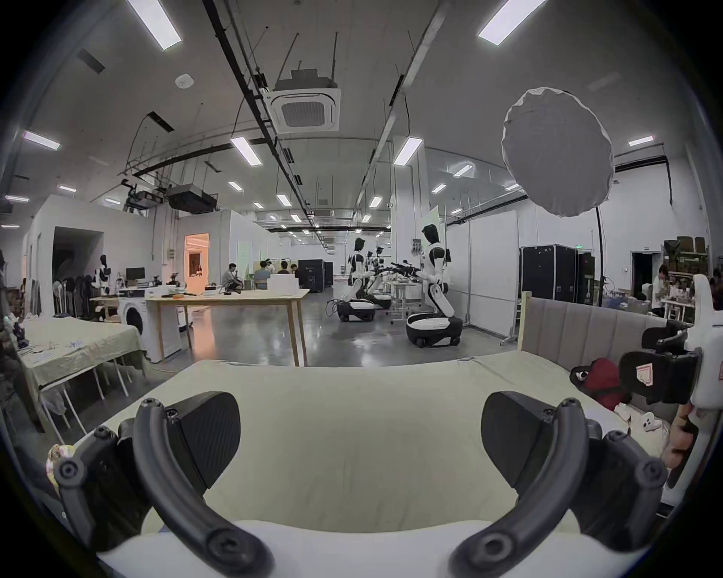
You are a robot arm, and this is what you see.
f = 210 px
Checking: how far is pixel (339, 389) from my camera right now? ~85 cm.
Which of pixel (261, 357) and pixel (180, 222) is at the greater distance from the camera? Pixel (180, 222).
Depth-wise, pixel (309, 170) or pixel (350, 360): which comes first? Pixel (350, 360).
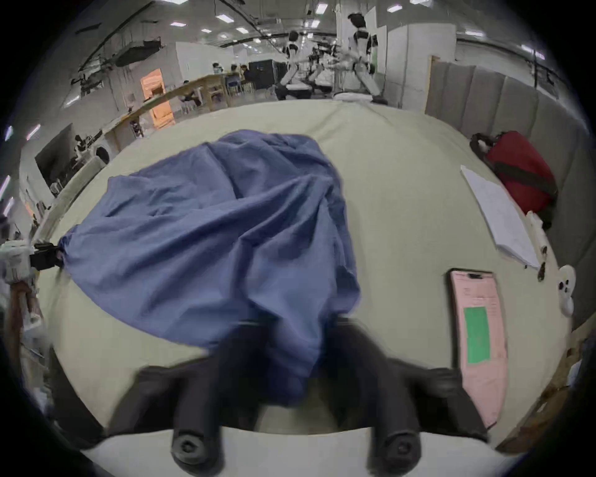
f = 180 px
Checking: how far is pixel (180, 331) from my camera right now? ~9 cm.
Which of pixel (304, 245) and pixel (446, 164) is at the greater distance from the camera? Pixel (446, 164).
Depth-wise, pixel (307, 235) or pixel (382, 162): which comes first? Pixel (307, 235).
